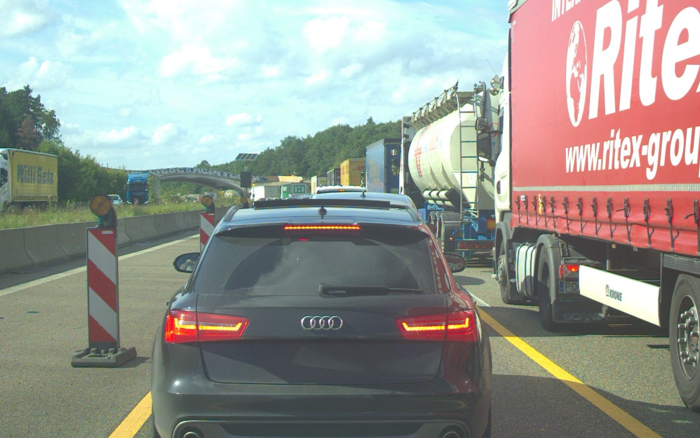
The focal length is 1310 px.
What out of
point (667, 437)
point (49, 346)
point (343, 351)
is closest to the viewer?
point (343, 351)

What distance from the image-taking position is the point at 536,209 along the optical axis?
16.1 meters

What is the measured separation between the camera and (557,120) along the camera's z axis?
47.3ft

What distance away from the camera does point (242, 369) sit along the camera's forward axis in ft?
21.1

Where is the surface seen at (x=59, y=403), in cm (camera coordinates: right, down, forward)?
(-212, 134, 960)

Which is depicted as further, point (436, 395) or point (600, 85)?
point (600, 85)

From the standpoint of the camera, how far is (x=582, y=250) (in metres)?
14.2

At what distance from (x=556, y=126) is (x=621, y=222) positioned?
9.81 ft

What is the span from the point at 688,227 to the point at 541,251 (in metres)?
6.89

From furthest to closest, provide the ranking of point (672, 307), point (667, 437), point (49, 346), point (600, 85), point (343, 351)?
1. point (49, 346)
2. point (600, 85)
3. point (672, 307)
4. point (667, 437)
5. point (343, 351)

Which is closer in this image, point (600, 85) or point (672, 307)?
point (672, 307)

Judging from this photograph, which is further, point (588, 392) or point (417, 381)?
point (588, 392)

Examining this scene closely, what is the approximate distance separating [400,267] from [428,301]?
0.21 meters

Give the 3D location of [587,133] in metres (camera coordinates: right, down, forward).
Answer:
(2.27, -0.81, 12.56)

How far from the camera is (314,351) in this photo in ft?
20.9

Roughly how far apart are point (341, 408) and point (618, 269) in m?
8.21

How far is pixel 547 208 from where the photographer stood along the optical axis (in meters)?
15.1

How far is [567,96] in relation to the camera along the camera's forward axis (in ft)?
45.6

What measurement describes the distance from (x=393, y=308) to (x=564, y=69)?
807cm

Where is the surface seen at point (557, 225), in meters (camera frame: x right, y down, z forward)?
(2.30, 0.07, 14.57)

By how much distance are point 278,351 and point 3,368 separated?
5676 mm

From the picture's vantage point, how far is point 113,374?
37.1ft

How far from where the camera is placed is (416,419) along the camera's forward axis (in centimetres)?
637
